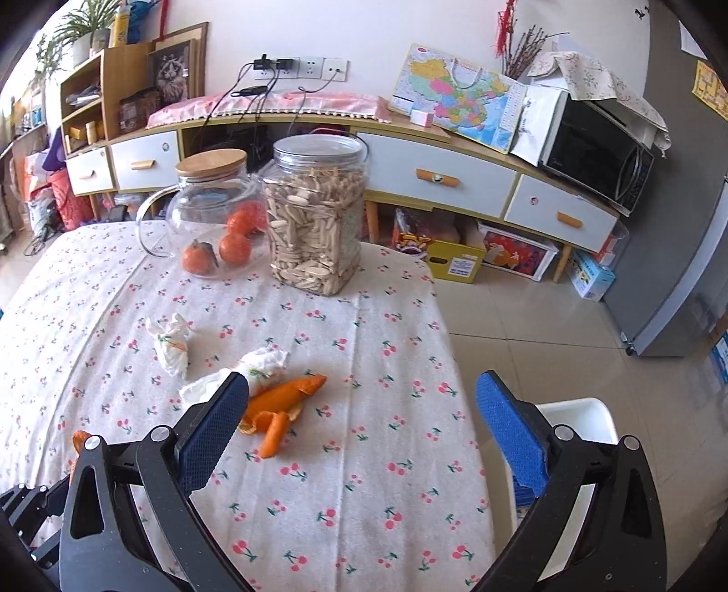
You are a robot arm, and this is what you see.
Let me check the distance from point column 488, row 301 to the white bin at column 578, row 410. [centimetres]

approximately 54.9 centimetres

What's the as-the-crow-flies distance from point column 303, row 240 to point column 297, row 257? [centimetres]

approximately 2.0 centimetres

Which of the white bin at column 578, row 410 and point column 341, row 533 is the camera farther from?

the white bin at column 578, row 410

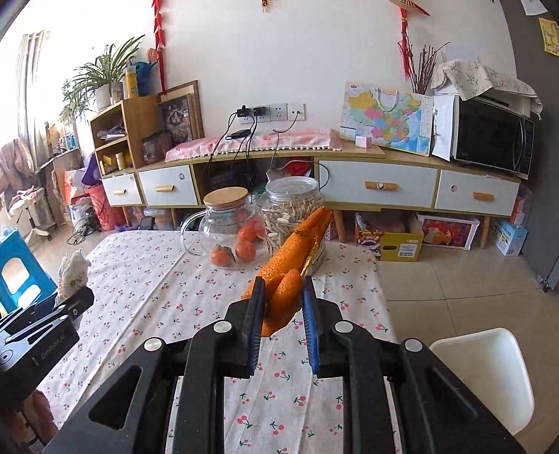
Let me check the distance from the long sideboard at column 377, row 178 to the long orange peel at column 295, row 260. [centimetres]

approximately 77.2 centimetres

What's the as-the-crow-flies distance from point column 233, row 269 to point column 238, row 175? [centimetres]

approximately 64.9 centimetres

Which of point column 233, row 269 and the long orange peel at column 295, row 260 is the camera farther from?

point column 233, row 269

